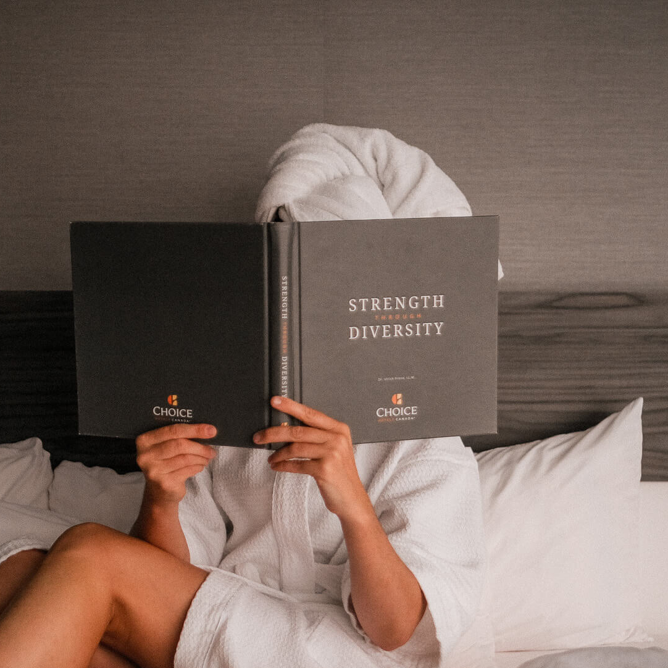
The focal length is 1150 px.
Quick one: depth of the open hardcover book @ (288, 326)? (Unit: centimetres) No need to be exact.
About 121 centimetres.
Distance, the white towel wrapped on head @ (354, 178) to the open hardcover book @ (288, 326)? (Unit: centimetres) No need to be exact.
About 43 centimetres.
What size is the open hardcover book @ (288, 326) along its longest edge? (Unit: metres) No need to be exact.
About 0.45 metres.
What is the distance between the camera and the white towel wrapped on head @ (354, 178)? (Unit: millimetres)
About 1548 millimetres.
